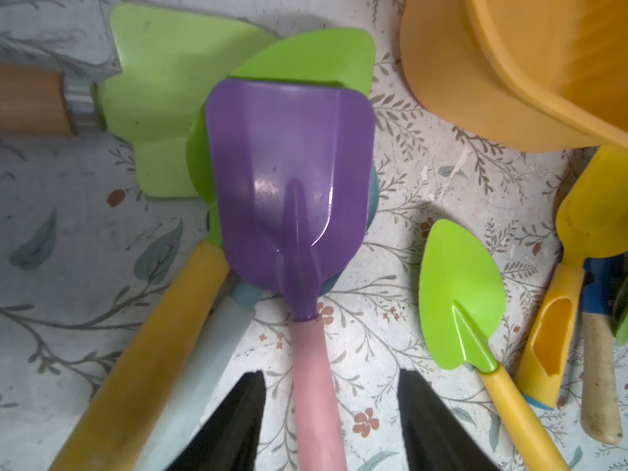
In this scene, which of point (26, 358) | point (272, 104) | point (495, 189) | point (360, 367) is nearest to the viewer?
point (272, 104)

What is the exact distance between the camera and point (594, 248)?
0.200 m

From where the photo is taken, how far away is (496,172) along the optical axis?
0.179 meters

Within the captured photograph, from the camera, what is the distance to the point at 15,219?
0.376 feet

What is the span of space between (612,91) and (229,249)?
0.251 m

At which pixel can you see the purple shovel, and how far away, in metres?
(289, 162), 0.103 metres

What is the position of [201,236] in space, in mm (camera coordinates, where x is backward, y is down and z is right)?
(-133, 0, -55)

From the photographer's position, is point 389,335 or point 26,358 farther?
point 389,335

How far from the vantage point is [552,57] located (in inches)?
7.19

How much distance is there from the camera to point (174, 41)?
11.5 cm

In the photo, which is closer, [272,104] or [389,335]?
[272,104]

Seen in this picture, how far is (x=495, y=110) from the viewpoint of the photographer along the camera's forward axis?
0.399ft

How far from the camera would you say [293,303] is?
0.400ft

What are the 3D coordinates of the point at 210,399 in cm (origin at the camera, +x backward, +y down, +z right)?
(-13.8, 7.9, -5.3)

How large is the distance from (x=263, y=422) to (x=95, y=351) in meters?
0.088

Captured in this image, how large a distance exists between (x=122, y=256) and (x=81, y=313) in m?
0.028

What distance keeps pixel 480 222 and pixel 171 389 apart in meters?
0.199

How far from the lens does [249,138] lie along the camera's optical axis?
0.322 ft
